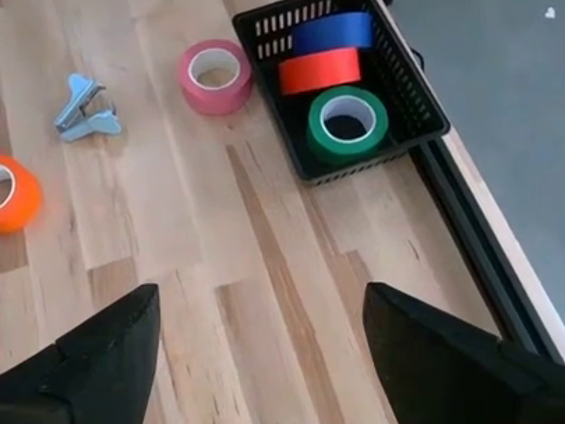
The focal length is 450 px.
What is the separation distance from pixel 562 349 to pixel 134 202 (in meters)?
0.32

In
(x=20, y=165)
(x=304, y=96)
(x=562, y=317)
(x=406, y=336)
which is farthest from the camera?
(x=562, y=317)

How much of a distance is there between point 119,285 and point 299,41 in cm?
23.8

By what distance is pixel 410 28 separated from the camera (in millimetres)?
1509

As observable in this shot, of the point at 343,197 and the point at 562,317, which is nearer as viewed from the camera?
the point at 343,197

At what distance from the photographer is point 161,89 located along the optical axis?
39.9cm

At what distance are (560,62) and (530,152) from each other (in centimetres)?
34.4

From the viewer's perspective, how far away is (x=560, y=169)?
4.414 ft

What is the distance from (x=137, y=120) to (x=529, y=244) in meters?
1.17

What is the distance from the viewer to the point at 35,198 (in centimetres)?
34.5

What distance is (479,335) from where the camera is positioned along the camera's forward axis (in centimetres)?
8.1

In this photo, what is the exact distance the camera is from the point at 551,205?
1.30m

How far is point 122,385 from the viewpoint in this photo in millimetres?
72

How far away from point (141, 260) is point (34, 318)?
93mm

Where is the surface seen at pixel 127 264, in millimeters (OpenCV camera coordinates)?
(-121, 41, 339)

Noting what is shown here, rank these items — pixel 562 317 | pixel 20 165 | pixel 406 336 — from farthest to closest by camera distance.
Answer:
1. pixel 562 317
2. pixel 20 165
3. pixel 406 336

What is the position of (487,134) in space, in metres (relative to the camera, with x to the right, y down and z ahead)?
(0.578, -0.221, 1.377)

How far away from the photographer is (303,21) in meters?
0.39

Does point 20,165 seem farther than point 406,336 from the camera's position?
Yes

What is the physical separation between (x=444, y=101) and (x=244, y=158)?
118.8 centimetres

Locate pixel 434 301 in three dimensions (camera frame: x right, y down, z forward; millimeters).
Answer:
(108, 65, 341)

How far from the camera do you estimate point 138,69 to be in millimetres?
406

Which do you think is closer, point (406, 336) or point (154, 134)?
point (406, 336)
